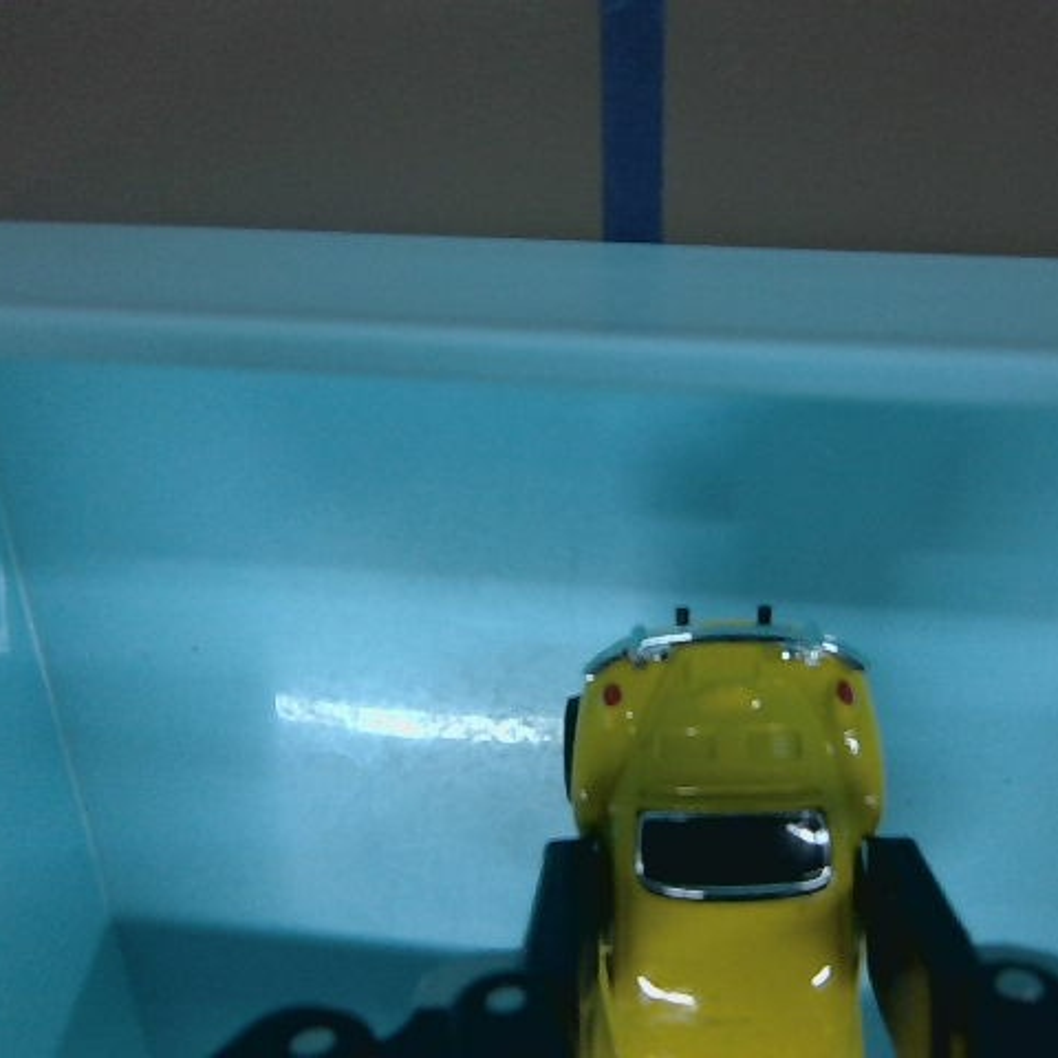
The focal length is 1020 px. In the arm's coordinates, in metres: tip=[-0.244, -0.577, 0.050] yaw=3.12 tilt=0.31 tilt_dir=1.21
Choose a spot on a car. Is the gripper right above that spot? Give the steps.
Car: pixel (721, 750)
Spot straight below the gripper: (732, 905)
Gap right in the picture ≈ -0.002 m
Gap up in the picture ≈ 0.032 m
Picture right, in the arm's axes = (cos(yaw), sin(yaw)) = (cos(3.12), sin(3.12)) = (-1.000, 0.022)
Picture up, in the arm's axes = (-sin(yaw), cos(yaw)) = (-0.022, -1.000)
Move = gap right × picture right + gap up × picture up = -0.002 × (-1.000, 0.022) + 0.032 × (-0.022, -1.000) = (0.001, -0.032) m
New position = tip + move = (-0.244, -0.577) + (0.001, -0.032) = (-0.243, -0.609) m
Distance to move = √(0.001² + (-0.032)²) = 0.032 m
Lined up (within 0.02 m)? 0.032 ≥ 0.02, so no
